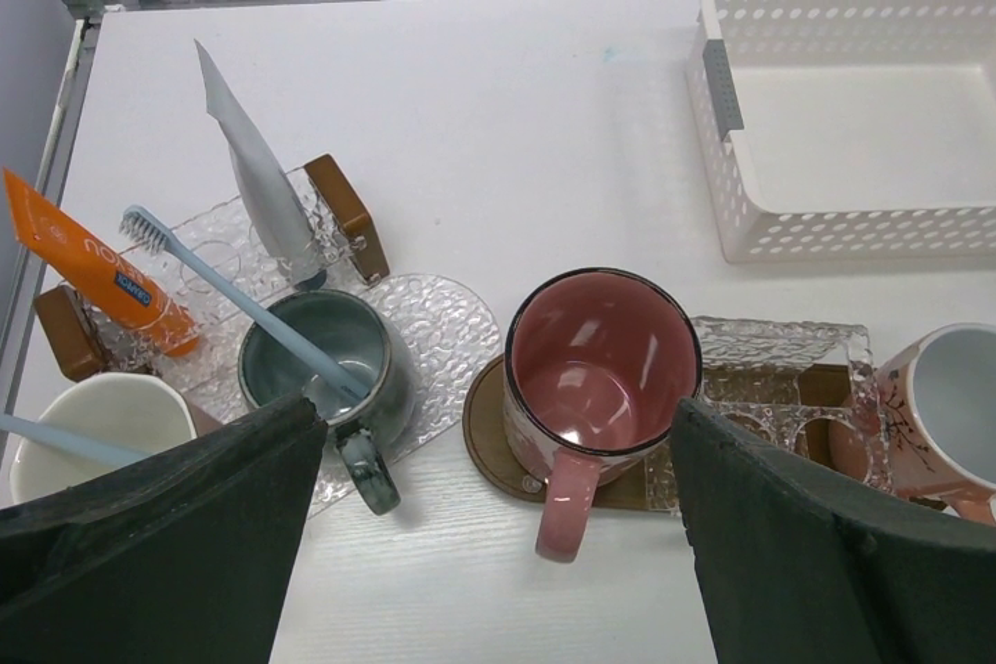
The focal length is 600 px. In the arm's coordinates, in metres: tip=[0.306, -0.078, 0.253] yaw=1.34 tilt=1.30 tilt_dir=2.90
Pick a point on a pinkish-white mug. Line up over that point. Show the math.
Pinkish-white mug: pixel (981, 411)
Where the gripper would land: (498, 520)
Gap right in the image: about 0.251 m
Gap up in the image: about 0.046 m
Image right, in the arm's axes = (cos(yaw), sin(yaw)) = (cos(1.34), sin(1.34)) = (0.229, 0.973)
Image up, in the arm's axes = (-sin(yaw), cos(yaw)) = (-0.973, 0.229)
Move = gap right * image right + gap up * image up = 0.251 * (0.229, 0.973) + 0.046 * (-0.973, 0.229) = (0.013, 0.255) m
Goal = tip + move = (0.306, -0.078) + (0.013, 0.255) = (0.319, 0.177) m
Length of the move = sqrt(0.013^2 + 0.255^2) = 0.255 m
Lined up before the move (within 0.02 m)? 0.255 >= 0.02, so no
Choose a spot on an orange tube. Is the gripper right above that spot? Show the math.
Orange tube: pixel (109, 282)
Where the gripper would land: (498, 520)
Gap right in the image: about -0.203 m
Gap up in the image: about 0.104 m
Image right, in the arm's axes = (cos(yaw), sin(yaw)) = (cos(1.34), sin(1.34)) = (0.229, 0.973)
Image up, in the arm's axes = (-sin(yaw), cos(yaw)) = (-0.973, 0.229)
Move = gap right * image right + gap up * image up = -0.203 * (0.229, 0.973) + 0.104 * (-0.973, 0.229) = (-0.148, -0.174) m
Goal = tip + move = (0.306, -0.078) + (-0.148, -0.174) = (0.158, -0.252) m
Length of the move = sqrt((-0.148)^2 + (-0.174)^2) = 0.228 m
Lined up (within 0.02 m)? 0.228 >= 0.02, so no
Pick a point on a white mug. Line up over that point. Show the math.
White mug: pixel (122, 408)
Where the gripper would land: (498, 520)
Gap right in the image: about -0.186 m
Gap up in the image: about 0.040 m
Image right, in the arm's axes = (cos(yaw), sin(yaw)) = (cos(1.34), sin(1.34)) = (0.229, 0.973)
Image up, in the arm's axes = (-sin(yaw), cos(yaw)) = (-0.973, 0.229)
Move = gap right * image right + gap up * image up = -0.186 * (0.229, 0.973) + 0.040 * (-0.973, 0.229) = (-0.082, -0.172) m
Goal = tip + move = (0.306, -0.078) + (-0.082, -0.172) = (0.224, -0.250) m
Length of the move = sqrt((-0.082)^2 + (-0.172)^2) = 0.191 m
Lined up before the move (within 0.02 m)? 0.191 >= 0.02, so no
